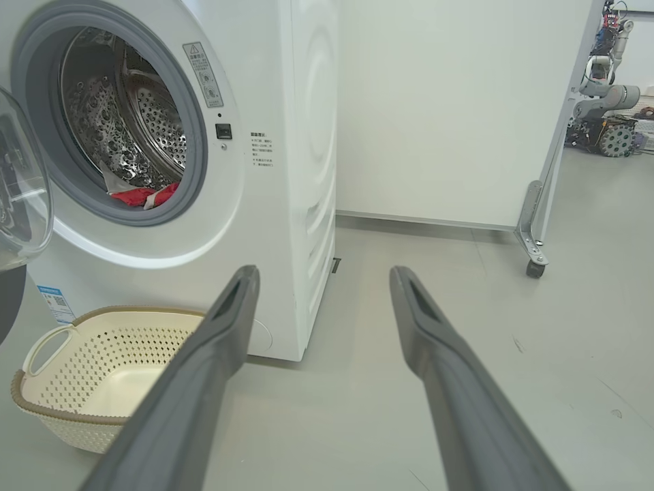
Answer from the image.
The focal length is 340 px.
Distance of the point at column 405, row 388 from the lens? About 64.8 centimetres
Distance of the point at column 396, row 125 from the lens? About 96.7 centimetres
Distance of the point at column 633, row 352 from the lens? About 73.0 centimetres
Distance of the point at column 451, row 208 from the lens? About 106.5 centimetres
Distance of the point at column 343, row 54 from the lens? About 90.0 centimetres
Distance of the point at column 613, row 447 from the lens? About 54.6 centimetres
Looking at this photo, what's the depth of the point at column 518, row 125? About 92.2 centimetres
